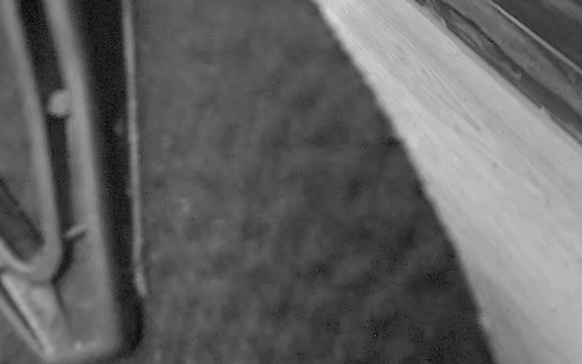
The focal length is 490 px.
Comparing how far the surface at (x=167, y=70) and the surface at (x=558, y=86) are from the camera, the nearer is the surface at (x=167, y=70).
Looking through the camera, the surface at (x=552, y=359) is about 0.38 m away.
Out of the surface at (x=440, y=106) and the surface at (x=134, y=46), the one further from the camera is the surface at (x=440, y=106).
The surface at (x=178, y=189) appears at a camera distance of 0.06 m.
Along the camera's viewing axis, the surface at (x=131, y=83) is 0.06 m out.
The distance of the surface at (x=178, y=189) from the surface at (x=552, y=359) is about 0.39 m.
